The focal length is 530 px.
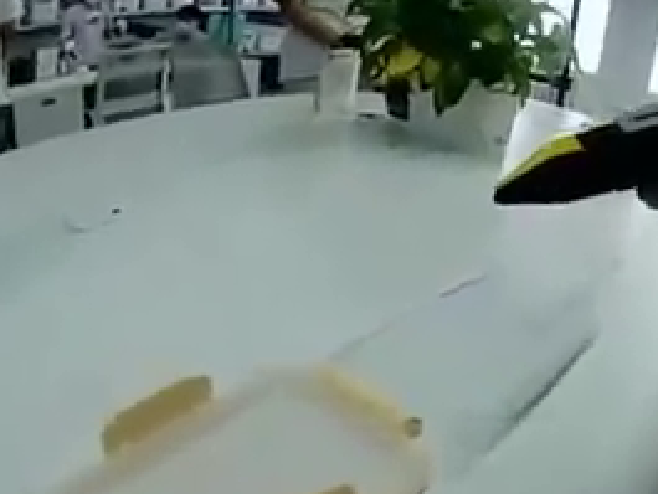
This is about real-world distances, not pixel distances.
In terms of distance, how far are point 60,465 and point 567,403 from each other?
0.921 feet

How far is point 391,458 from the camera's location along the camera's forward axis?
0.23 meters

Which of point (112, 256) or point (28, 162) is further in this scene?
point (28, 162)

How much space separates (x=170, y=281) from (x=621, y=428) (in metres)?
0.33

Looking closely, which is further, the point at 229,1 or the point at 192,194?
the point at 229,1

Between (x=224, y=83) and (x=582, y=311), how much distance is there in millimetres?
2583

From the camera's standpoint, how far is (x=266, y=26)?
506.1 cm

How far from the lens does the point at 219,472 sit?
0.22 meters

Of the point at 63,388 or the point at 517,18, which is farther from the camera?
the point at 517,18

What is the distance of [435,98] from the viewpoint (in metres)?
0.80

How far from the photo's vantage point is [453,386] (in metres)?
0.28

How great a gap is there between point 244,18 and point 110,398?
17.291ft

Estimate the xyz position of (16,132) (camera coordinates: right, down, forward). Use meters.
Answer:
(-1.802, -0.745, 2.595)

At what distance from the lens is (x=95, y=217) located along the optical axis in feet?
1.76

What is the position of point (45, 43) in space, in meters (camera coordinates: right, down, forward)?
(-3.257, -2.458, 5.052)

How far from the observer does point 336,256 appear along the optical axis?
44.1 cm

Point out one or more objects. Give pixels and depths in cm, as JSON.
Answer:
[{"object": "potted plant", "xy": [445, 31], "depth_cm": 77.9}]

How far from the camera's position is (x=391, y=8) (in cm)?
81.4
